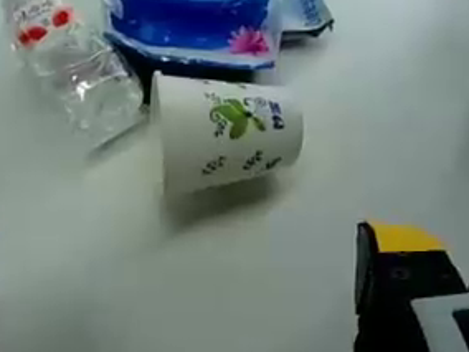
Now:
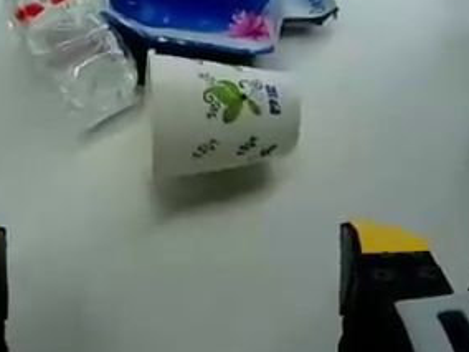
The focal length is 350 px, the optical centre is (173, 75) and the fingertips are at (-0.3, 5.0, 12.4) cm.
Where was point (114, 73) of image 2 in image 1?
[119, 93]
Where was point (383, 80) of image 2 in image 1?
[378, 87]
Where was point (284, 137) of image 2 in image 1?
[288, 150]
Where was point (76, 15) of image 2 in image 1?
[79, 37]
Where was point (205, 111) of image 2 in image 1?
[212, 129]
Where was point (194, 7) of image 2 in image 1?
[193, 25]
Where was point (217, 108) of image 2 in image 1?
[223, 126]
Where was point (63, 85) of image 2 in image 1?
[68, 105]
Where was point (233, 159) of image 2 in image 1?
[240, 173]
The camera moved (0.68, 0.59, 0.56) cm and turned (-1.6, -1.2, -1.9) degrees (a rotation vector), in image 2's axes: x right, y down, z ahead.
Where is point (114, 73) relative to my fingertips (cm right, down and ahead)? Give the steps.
In image 1: (119, 93)
Lens distortion: small
With the camera's turn undone = (119, 93) rotated by (1.6, 1.2, 1.9) degrees = (126, 82)
Parallax in x = 126 − 114 = 12 px
Pixels from centre = 126 − 173 = -47 px
Depth = (focal length × move right − pixels from centre × move ahead) / parallax = (350 × 0.68 − (-47) × 0.56) / 12 = (238 − (-26.32)) / 12 = 264.32 / 12 = 22.0 cm
Right of the camera = (x − centre x) × depth / focal length = (114 − 173) × 22.0 / 350 = -3.7 cm
Down from the camera = (y − centre y) × depth / focal length = (73 − 75) × 22.0 / 350 = -0.1 cm
Offset = (right, down, depth) − fingertips = (-3.7, -0.1, 22.0) − (-0.3, 5.0, 12.4) = (-3.4, -5.1, 9.6) cm
Between the fingers? no
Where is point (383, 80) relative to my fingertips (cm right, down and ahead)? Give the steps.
In image 1: (378, 87)
Lens distortion: too large to triangulate
Estimated depth ≈ 26.7 cm
Right of the camera ≈ 18.4 cm
Down from the camera ≈ 0.4 cm
Offset = (right, down, depth) − fingertips = (18.4, 0.4, 26.7) − (-0.3, 5.0, 12.4) = (18.7, -4.6, 14.3) cm
Between the fingers? no
